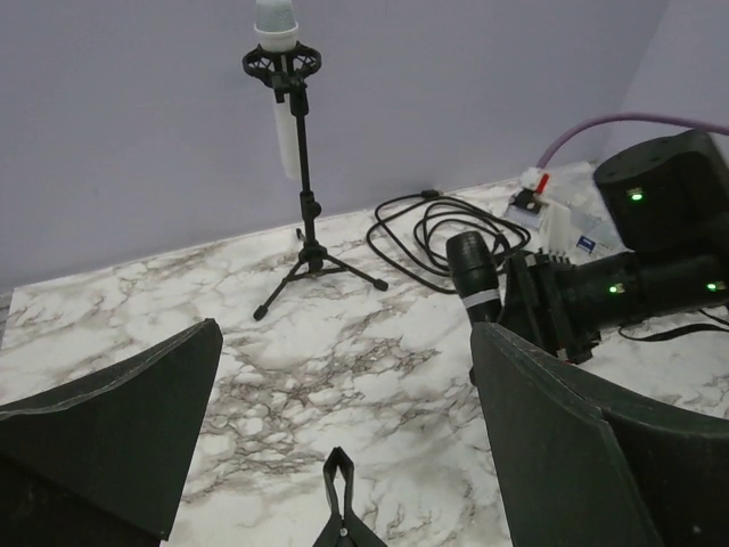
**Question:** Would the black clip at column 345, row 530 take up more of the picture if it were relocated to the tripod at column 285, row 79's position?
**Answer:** No

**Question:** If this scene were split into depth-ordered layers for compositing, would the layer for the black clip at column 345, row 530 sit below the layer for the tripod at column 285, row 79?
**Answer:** No

